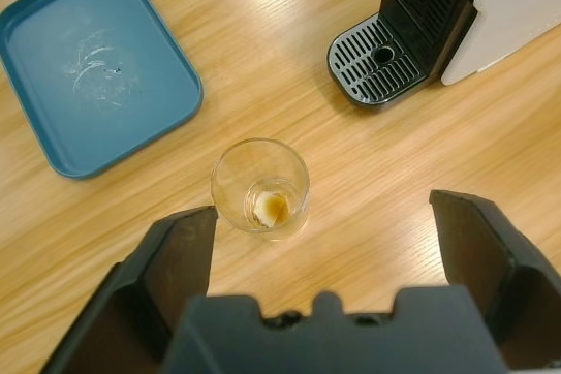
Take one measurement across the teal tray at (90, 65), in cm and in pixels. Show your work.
Physical size ≈ 17.2 cm
Opposite edges: (22, 108), (164, 23)
Apparent size = √((164 - 22)² + (108 - 23)²) = 165 px
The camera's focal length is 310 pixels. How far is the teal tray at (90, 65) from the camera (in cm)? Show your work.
Depth = focal length × physical size / apparent size = 310 × 17.2 / 165 = 32.3 cm
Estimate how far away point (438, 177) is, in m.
0.30
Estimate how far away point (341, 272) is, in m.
0.29
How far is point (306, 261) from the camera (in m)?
0.29
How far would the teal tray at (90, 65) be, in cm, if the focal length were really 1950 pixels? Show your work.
Depth = focal length × physical size / apparent size = 1950 × 17.2 / 165 = 203.3 cm
